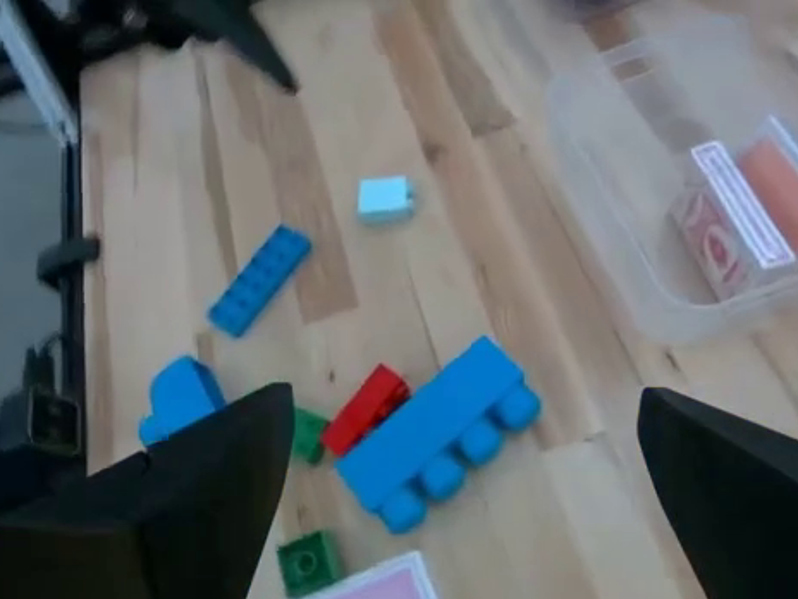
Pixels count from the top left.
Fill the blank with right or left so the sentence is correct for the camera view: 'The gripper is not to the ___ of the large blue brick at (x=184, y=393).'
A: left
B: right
A
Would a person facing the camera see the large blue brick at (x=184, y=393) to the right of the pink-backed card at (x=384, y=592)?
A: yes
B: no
A
